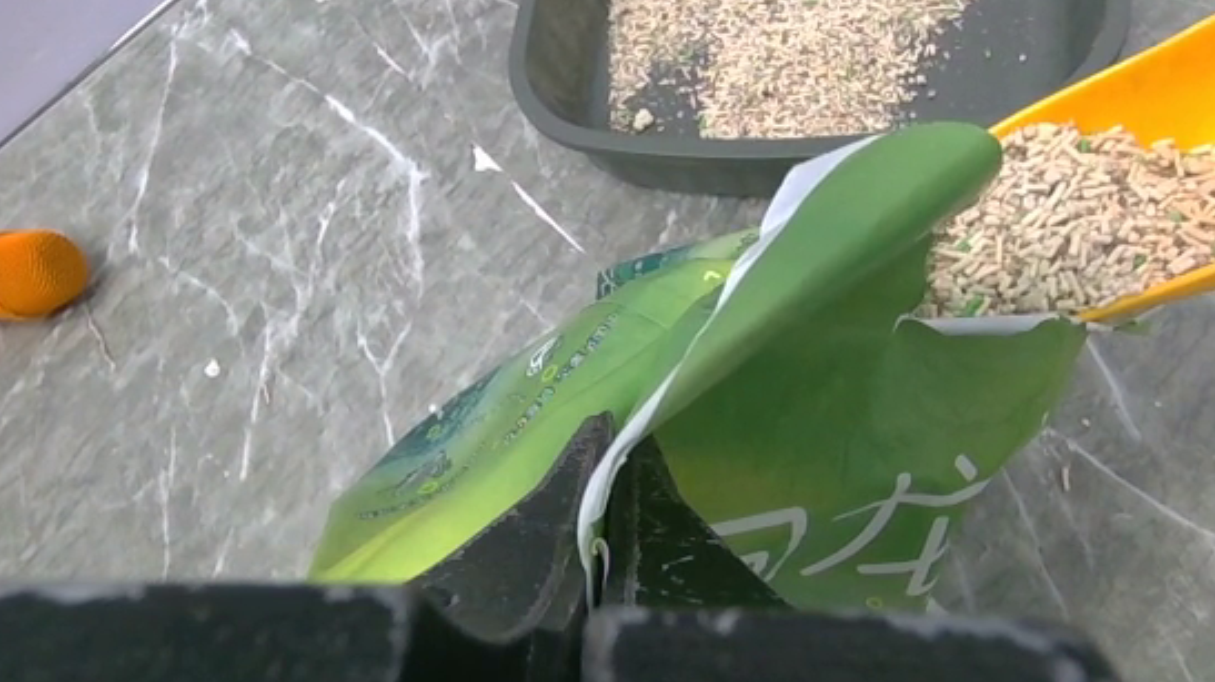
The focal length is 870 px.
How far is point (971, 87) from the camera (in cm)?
39.5
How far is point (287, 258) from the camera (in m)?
0.468
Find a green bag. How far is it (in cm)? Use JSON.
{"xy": [829, 425], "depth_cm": 16.1}
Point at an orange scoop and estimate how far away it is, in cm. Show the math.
Position in the image: (21, 274)
Opposite edges: (12, 231), (22, 317)
Size in the image = sqrt((22 - 12)^2 + (317 - 231)^2) = 87 px
Real size ≈ 4.7 cm
Distance = focal length * real size / size in the image = 870 * 4.7 / 87 = 47.0 cm
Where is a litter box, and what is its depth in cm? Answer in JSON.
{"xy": [1047, 25], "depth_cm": 39.8}
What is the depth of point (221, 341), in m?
0.458
